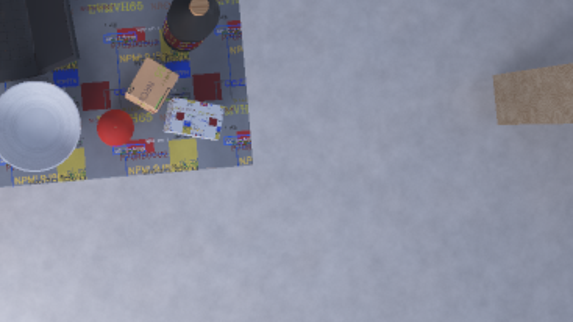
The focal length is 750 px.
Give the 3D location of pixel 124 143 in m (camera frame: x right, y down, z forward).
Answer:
(-0.316, -0.034, 1.439)

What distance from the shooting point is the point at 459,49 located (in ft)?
8.10

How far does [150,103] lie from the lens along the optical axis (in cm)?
129.1

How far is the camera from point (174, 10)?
1256 mm

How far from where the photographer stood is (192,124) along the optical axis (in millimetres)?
1352

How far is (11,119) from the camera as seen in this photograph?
1425 millimetres

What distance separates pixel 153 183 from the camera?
2270mm

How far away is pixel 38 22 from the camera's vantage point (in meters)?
1.38

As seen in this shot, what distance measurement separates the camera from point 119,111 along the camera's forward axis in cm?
143.1

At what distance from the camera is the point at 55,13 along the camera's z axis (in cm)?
131.5

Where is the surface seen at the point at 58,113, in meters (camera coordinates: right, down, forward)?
(-0.452, -0.094, 1.448)
